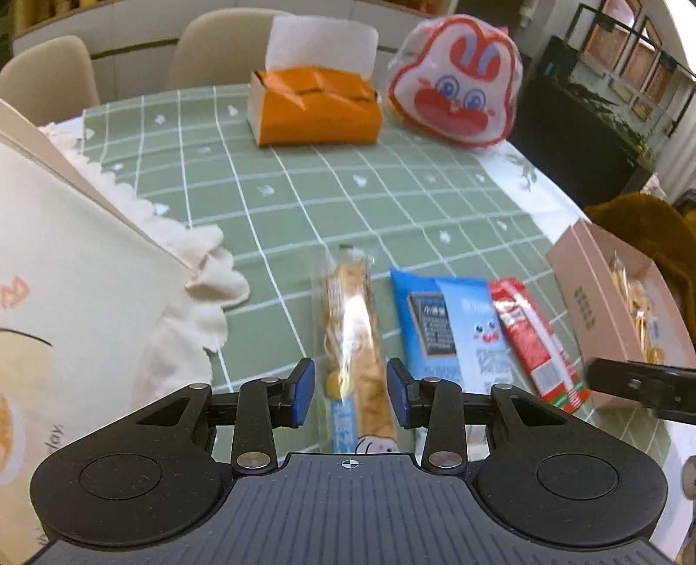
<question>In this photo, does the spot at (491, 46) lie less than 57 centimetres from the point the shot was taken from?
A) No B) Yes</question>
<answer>B)</answer>
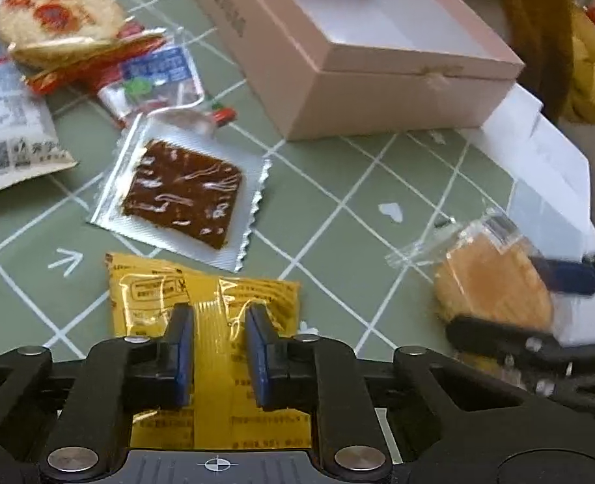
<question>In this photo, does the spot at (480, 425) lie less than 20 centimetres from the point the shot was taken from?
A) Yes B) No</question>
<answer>A)</answer>
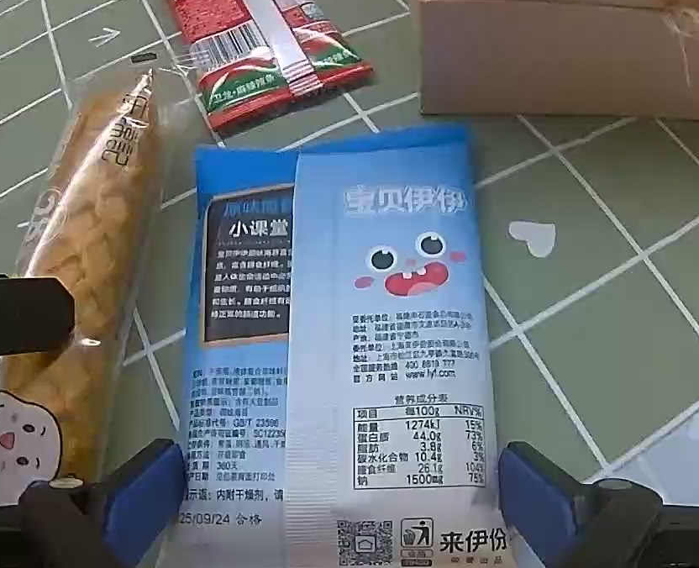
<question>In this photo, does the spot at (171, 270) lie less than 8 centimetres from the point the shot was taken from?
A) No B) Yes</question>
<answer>A)</answer>
